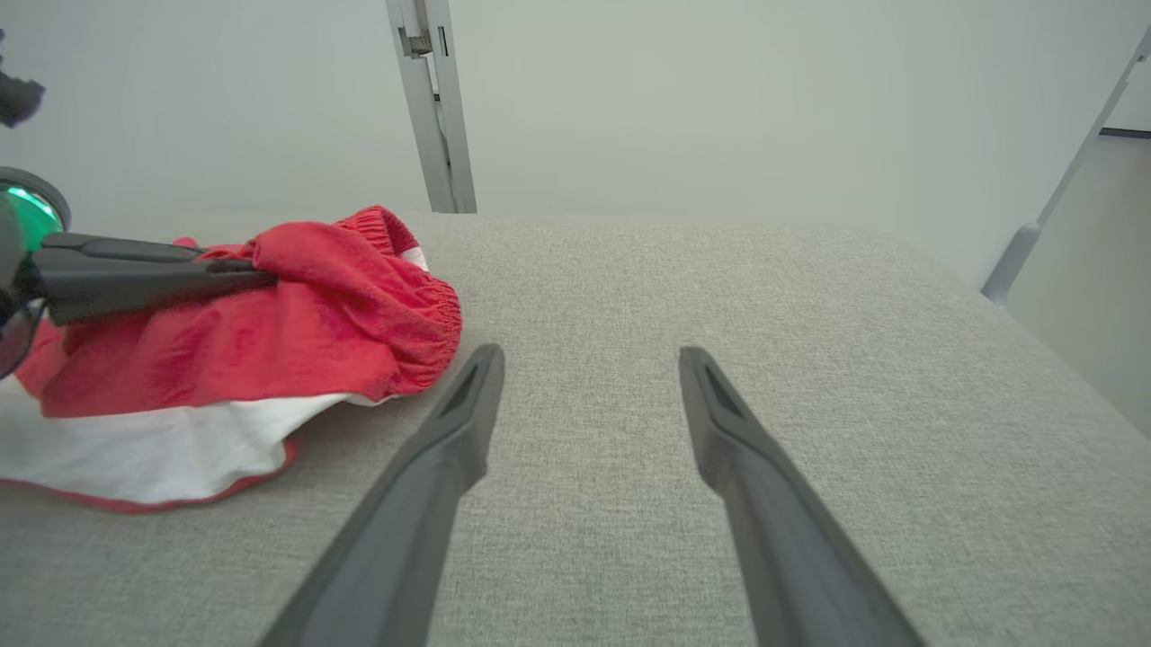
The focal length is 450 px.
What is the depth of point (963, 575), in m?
0.16
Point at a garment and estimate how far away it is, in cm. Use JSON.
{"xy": [157, 398], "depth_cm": 16.7}
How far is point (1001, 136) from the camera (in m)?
0.65
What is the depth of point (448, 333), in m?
0.21
